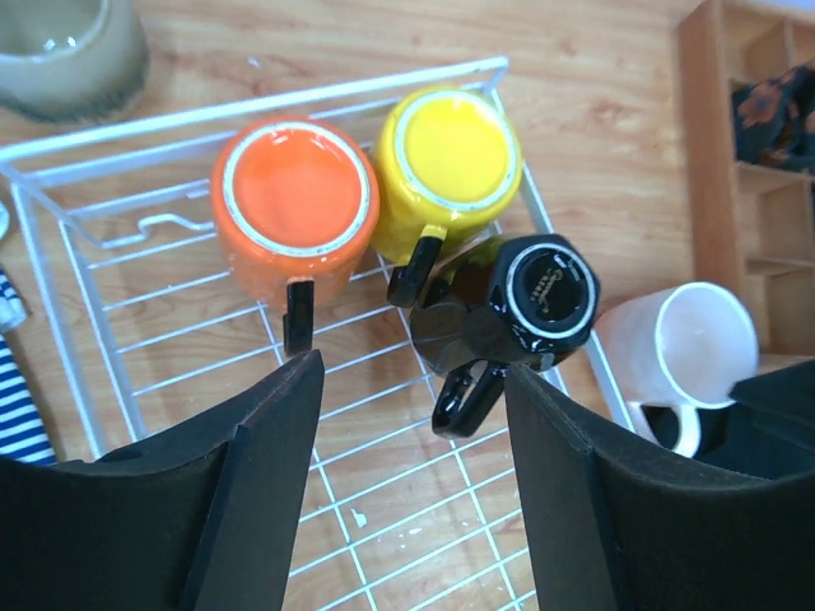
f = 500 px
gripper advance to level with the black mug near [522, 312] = 7 cm
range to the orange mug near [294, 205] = 24 cm
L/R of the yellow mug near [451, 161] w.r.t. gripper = right
